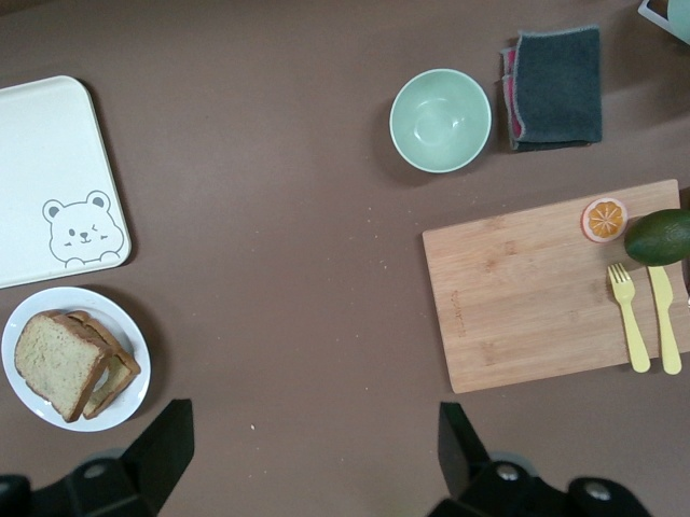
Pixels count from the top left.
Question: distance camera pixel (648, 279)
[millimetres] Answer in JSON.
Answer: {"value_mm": 549}

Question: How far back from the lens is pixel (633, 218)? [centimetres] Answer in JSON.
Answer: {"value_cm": 53.6}

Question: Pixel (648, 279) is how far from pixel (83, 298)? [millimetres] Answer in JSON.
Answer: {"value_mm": 784}

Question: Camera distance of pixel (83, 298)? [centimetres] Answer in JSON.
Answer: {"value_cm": 59.9}

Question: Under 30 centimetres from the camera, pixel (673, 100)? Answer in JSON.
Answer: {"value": false}

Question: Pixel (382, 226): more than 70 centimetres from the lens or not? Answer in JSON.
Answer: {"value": false}

